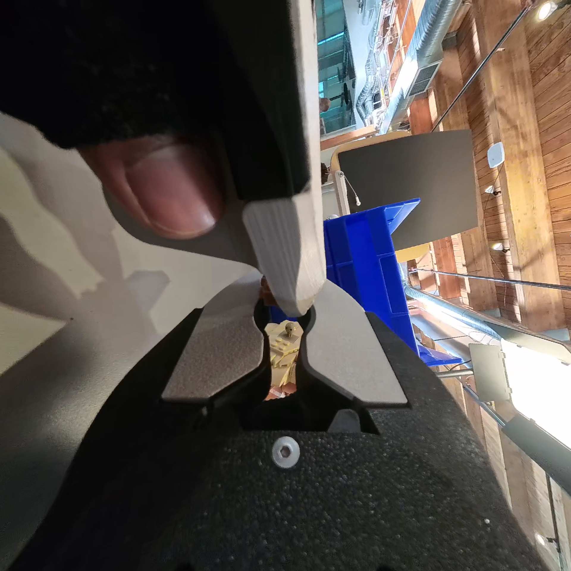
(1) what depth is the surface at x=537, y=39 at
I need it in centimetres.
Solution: 253.9 centimetres
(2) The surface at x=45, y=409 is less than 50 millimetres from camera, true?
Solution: no
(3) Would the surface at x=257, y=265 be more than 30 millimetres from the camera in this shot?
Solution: yes
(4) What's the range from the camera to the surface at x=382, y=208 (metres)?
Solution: 0.308 metres
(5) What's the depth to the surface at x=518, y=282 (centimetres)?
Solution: 273.8 centimetres
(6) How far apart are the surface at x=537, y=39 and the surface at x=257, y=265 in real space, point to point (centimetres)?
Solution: 447.3 centimetres
